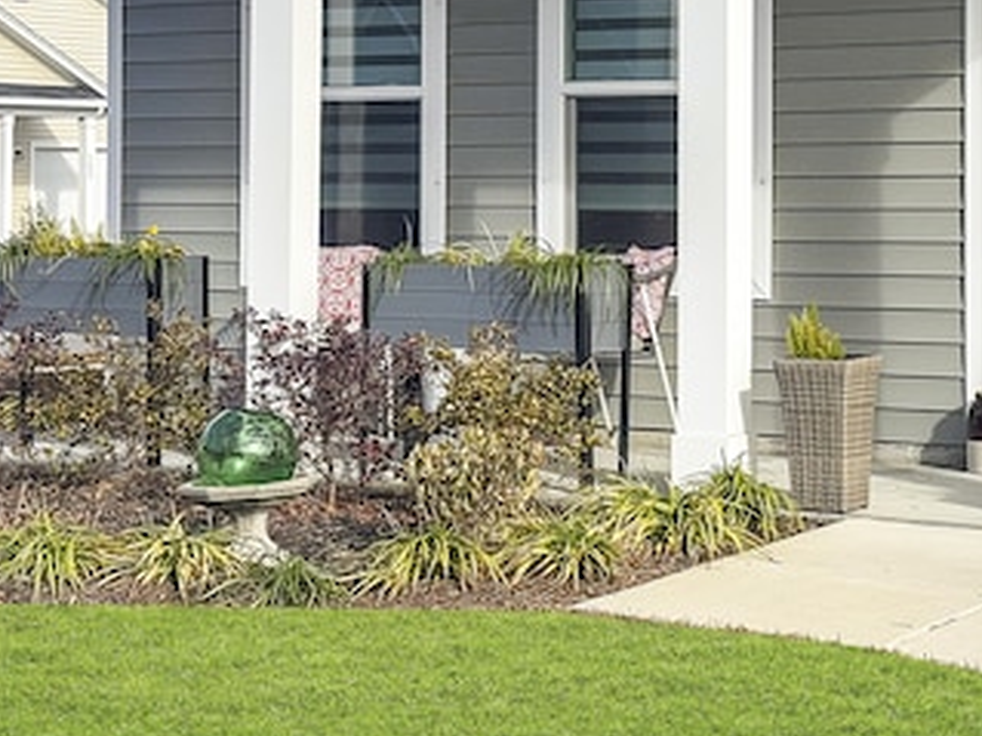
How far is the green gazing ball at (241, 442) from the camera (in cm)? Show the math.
Endpoints: (196, 449), (299, 450)
True span ≈ 34.5 cm
Span in the image = √((299 - 196)² + (450 - 449)²) = 103 px
Focal length ≈ 2500 px
Depth = focal length · true span / span in the image = 2500 · 34.5 / 103 = 837.4 cm
